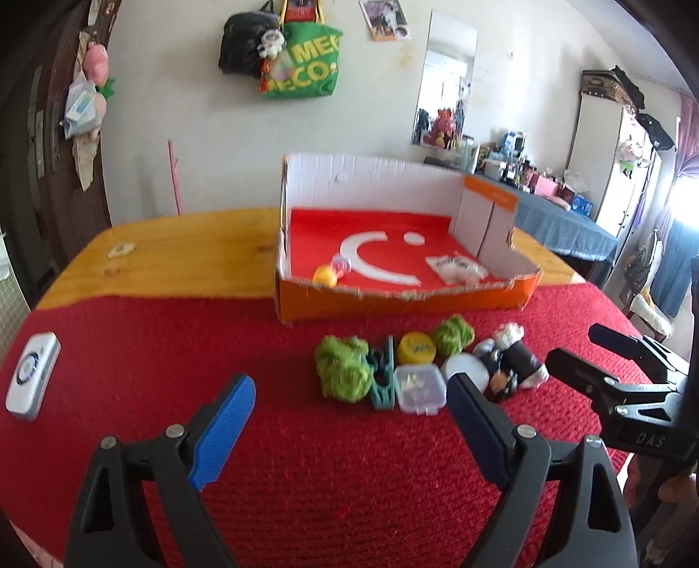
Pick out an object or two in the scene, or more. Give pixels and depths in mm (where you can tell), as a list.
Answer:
- clear bag (457, 269)
- teal clothes peg (381, 380): 175 mm
- dark figurine (498, 376): 174 mm
- orange cardboard box (393, 302): 209 mm
- clear little case (420, 389)
- yellow cap (417, 348): 197 mm

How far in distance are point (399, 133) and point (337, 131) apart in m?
0.314

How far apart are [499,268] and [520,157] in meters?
1.389

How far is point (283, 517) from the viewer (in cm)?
10.2

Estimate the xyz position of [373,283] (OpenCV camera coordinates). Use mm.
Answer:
(24, -19, 273)

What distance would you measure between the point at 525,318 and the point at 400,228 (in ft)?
0.742

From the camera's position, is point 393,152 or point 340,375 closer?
point 340,375

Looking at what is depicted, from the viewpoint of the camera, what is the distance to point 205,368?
169 mm

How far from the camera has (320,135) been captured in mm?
1103

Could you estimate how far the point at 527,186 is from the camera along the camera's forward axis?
44.62 inches

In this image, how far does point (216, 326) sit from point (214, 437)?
0.496 feet

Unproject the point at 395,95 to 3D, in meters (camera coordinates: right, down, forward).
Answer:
(0.227, -1.018, 1.023)

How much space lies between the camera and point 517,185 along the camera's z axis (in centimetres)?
108.2

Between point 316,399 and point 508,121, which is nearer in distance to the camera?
point 316,399

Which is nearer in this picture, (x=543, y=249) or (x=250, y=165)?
(x=543, y=249)

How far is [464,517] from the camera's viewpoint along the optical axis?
104 mm

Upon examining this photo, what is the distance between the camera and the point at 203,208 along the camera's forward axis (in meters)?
1.193

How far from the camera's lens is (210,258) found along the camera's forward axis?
0.962ft
